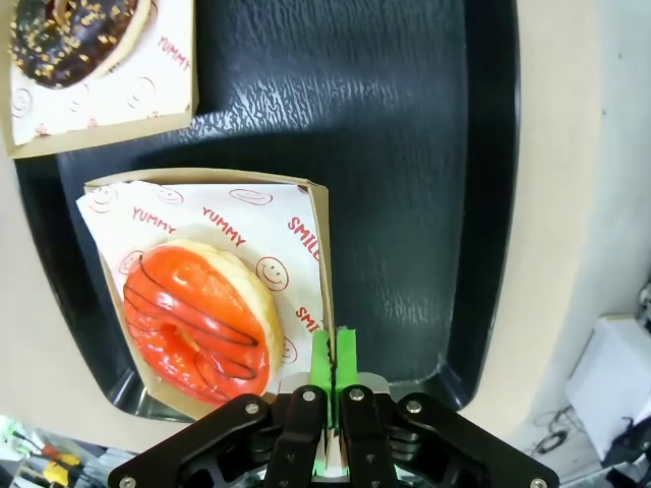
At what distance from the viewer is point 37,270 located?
0.231 meters

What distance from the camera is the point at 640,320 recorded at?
4.242ft

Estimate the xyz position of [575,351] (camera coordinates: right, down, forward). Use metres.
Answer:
(1.163, 0.464, 1.409)

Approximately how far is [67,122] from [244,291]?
0.476 feet

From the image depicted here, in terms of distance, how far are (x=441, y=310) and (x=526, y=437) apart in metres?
2.083

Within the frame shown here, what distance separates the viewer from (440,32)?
161mm

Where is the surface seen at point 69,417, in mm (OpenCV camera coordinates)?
(-291, 188, 317)

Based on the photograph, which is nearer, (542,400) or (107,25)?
(107,25)

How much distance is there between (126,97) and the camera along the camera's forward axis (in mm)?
164

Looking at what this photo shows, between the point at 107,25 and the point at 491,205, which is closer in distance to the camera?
the point at 107,25

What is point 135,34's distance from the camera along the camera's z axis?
138mm

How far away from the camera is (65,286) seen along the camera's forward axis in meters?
0.208

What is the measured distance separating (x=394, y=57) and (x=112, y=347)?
275 mm

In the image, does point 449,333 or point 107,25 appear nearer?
point 107,25

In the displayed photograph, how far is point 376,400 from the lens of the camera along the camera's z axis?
0.113 metres

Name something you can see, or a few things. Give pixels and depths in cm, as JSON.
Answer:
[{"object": "red donut", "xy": [198, 318], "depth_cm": 15.9}]

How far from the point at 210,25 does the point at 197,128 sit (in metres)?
0.056

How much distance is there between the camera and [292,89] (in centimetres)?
17.5
